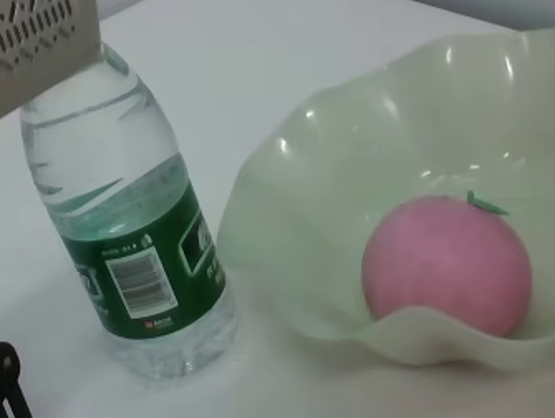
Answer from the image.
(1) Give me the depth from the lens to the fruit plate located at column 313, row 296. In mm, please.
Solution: About 422 millimetres
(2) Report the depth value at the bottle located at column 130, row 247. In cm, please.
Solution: About 39.3 centimetres
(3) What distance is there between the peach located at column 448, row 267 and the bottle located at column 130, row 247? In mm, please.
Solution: About 122 millimetres
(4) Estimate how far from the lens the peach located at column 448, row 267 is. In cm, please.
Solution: About 36.9 centimetres
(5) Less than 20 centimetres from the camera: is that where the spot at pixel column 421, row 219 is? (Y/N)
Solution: N
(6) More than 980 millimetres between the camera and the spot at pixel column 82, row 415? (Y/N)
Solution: N
